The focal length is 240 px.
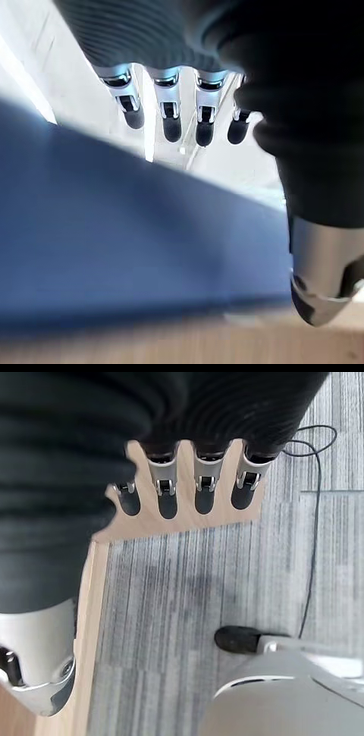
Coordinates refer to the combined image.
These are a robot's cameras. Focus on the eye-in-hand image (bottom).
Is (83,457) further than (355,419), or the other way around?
(355,419)

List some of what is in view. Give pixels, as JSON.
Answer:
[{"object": "carpet", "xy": [231, 569]}]

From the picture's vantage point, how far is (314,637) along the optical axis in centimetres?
57.1

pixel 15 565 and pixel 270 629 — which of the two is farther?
pixel 270 629

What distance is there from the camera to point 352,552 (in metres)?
0.591

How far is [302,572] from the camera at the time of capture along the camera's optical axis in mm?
599

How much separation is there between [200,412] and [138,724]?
71.0cm

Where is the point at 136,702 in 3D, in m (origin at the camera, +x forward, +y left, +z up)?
(0.597, 0.117, -0.383)

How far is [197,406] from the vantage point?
0.071m

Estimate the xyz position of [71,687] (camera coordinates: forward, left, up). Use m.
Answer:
(0.102, 0.050, -0.060)

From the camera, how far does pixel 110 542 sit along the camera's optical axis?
2.227 feet

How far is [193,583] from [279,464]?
37.3 centimetres

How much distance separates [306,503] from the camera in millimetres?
624

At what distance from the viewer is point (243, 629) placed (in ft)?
1.916

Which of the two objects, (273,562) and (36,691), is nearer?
(36,691)

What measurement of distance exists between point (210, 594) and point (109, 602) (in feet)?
0.920

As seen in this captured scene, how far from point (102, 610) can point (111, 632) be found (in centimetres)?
6.8

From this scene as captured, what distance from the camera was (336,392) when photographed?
0.655m
